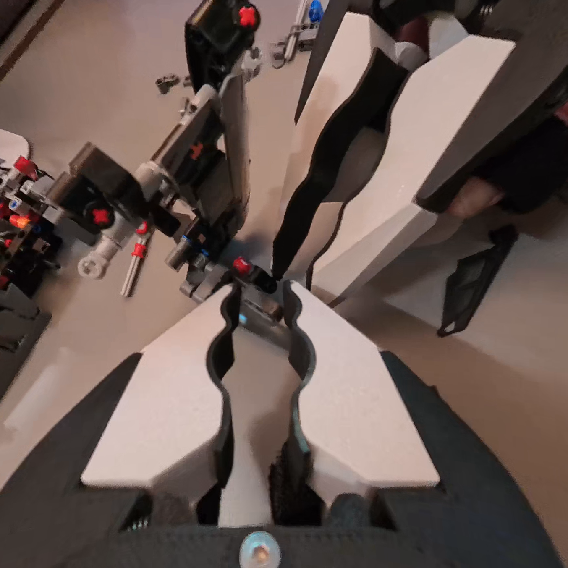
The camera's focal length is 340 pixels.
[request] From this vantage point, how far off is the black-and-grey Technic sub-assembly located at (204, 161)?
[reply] approx. 0.111 m
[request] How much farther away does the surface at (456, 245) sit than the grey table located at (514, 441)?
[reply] approx. 0.039 m
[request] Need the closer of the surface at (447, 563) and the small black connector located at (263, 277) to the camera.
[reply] the surface at (447, 563)
